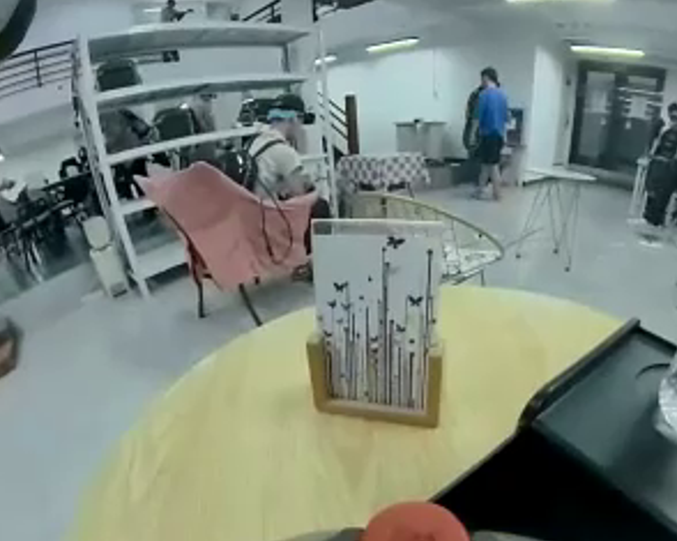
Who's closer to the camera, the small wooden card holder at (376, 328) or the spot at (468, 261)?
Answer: The small wooden card holder at (376, 328)
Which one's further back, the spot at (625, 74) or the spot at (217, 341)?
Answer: The spot at (625, 74)
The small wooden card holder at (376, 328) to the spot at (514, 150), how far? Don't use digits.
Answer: Six hundred four centimetres
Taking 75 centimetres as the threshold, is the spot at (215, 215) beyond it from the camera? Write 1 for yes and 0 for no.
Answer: 1
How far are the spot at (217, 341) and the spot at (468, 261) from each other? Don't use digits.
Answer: One hundred forty centimetres
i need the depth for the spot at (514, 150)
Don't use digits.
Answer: Five hundred twenty-two centimetres
